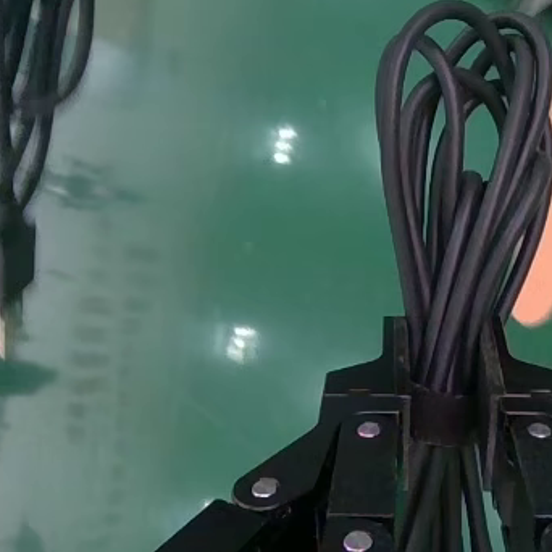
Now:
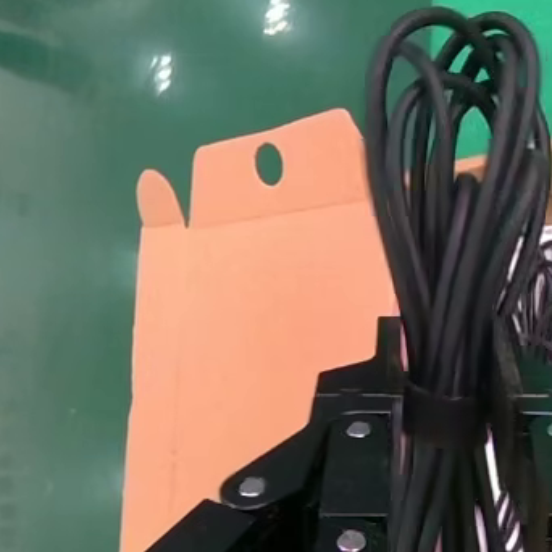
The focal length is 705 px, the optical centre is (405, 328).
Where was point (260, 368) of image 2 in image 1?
out of view
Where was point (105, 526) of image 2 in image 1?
hidden
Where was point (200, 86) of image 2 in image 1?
out of view
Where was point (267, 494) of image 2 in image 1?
on the gripper
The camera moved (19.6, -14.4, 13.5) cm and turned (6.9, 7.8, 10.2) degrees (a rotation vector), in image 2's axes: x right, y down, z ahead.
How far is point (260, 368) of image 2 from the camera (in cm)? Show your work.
In image 1: out of view, so can't triangulate
Depth ≈ 40.0 cm
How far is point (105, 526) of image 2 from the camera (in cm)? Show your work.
In image 1: hidden, so can't triangulate
Depth ≈ 54.7 cm
